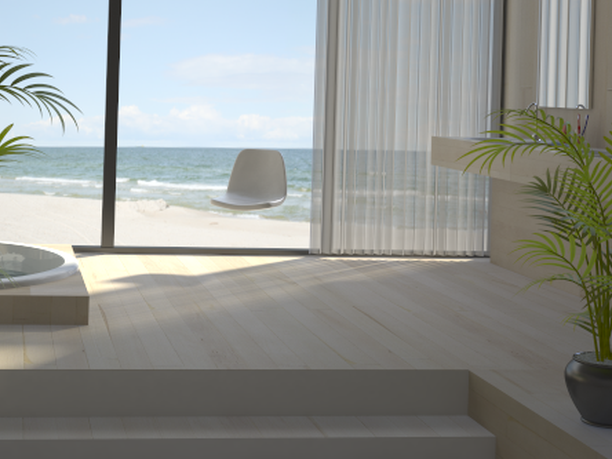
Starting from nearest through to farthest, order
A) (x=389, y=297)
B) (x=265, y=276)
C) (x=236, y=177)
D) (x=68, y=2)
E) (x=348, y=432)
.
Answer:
(x=348, y=432) → (x=389, y=297) → (x=265, y=276) → (x=236, y=177) → (x=68, y=2)

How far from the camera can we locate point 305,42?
1765cm

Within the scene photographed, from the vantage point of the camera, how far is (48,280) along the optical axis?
5.53m

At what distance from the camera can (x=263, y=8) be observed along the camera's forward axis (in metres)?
17.6

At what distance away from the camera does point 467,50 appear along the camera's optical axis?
303 inches

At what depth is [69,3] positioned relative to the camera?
17.1m

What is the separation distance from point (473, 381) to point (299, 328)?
0.93 meters

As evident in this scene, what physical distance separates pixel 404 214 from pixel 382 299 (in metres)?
1.51

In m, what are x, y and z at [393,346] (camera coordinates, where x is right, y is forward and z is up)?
(0.35, 5.16, -0.47)

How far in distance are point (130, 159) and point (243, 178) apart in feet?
34.7

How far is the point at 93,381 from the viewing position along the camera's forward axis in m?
4.47

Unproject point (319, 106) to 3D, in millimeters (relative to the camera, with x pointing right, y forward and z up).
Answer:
(82, 7517, 752)

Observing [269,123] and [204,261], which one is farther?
[269,123]

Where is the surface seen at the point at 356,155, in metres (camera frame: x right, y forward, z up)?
(0.31, 7.64, 0.46)

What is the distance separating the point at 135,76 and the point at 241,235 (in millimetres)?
2780

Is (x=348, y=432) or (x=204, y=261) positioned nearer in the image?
(x=348, y=432)

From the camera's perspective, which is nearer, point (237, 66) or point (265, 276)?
point (265, 276)

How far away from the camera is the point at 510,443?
4439 millimetres

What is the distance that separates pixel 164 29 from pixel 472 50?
10344mm

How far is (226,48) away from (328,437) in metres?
13.6

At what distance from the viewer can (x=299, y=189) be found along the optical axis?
705 inches

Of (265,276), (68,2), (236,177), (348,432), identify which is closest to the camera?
(348,432)

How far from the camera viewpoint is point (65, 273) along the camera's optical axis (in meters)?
5.68
